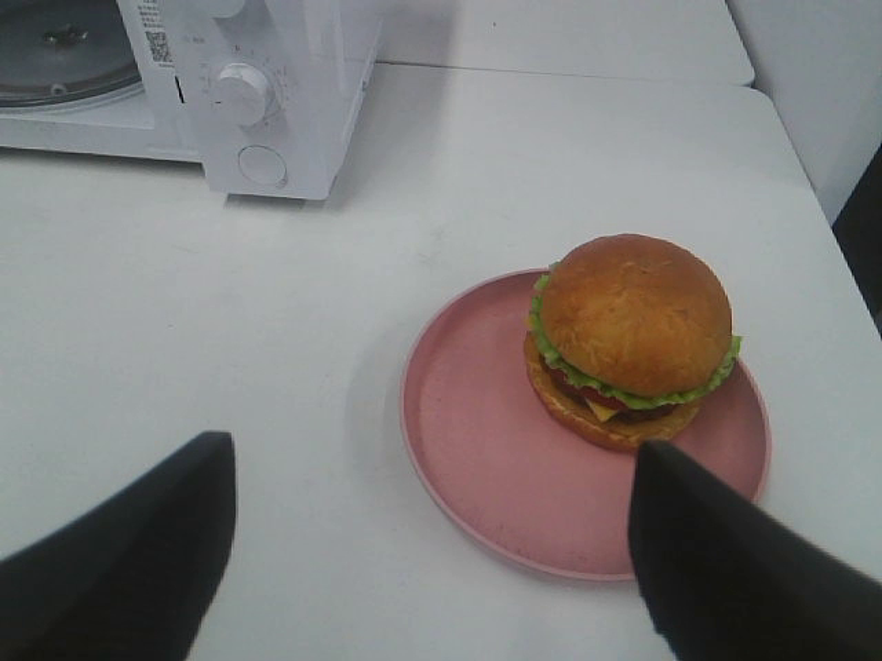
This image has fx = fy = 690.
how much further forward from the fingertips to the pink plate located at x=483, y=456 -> 22.9 centimetres
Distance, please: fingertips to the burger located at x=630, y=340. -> 22.8 centimetres
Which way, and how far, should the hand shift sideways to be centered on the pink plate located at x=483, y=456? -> right by 2.8 centimetres
